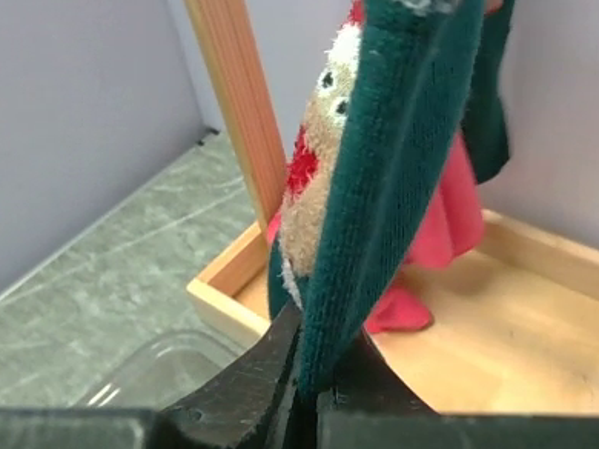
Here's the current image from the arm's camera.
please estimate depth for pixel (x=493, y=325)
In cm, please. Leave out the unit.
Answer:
55.7
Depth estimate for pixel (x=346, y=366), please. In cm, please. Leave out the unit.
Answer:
9.5
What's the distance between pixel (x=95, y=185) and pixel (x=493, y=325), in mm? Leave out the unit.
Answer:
544
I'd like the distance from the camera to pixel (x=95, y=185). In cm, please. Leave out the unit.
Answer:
82.1
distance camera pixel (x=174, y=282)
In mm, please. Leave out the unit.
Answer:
684
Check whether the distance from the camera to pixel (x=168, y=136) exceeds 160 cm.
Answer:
No.
